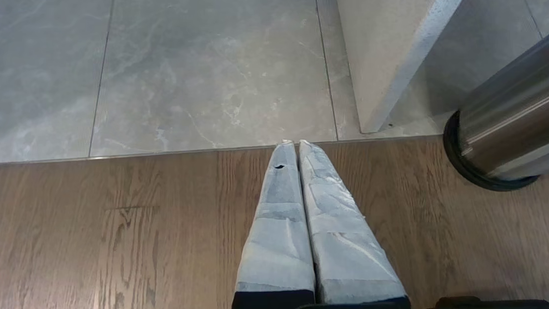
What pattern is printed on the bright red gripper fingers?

The gripper fingers aren't red; they are whitish with black at the base.

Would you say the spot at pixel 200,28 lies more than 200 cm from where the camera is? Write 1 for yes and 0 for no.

0

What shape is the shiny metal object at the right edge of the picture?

Cylindrical

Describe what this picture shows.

A gripper with two tapered fingers points over a floor where brown wood meets grey tile, with a pale upright panel and a shiny metal container on the right.

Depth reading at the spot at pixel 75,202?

Roughly 73.5 cm from the viewpoint.

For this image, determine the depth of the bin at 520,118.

I'd estimate 59.6 cm.

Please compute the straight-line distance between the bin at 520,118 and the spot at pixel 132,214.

I get 81.1 cm.

